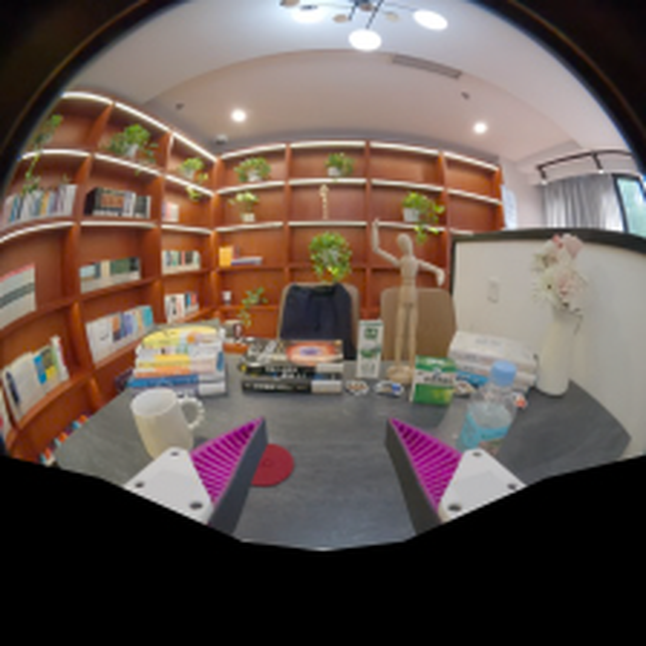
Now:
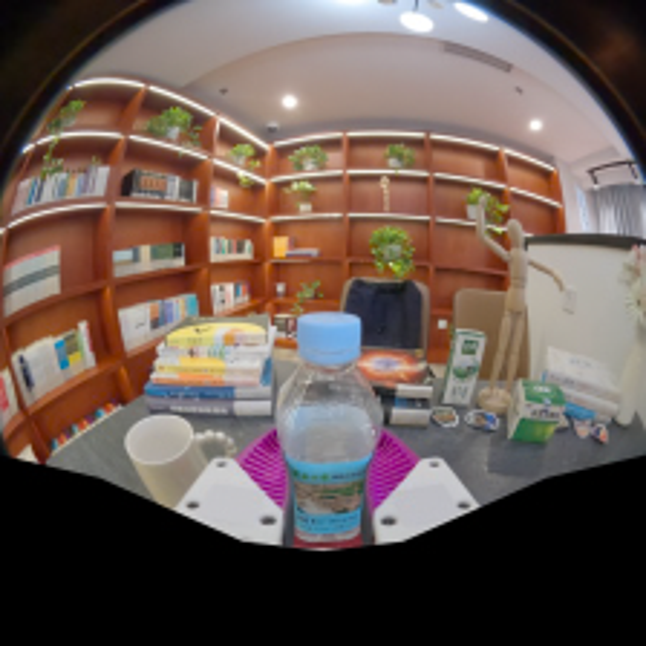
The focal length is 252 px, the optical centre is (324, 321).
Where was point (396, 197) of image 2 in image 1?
[335, 204]
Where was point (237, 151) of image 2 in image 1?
[187, 165]
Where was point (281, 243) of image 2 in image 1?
[226, 253]
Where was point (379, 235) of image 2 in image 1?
[318, 241]
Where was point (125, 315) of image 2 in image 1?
[92, 329]
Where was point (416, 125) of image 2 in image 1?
[357, 134]
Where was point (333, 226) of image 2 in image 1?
[275, 234]
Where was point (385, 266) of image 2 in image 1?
[324, 270]
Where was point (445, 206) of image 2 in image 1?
[382, 210]
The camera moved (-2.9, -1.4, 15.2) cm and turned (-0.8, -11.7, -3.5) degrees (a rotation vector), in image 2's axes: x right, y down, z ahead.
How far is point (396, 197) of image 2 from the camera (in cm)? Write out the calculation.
Same point in image 1: (335, 204)
Lens distortion: too large to triangulate
Estimated depth ≈ 208.5 cm
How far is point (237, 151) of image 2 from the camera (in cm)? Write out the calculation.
Same point in image 1: (187, 165)
Lens distortion: too large to triangulate
Estimated depth ≈ 176.8 cm
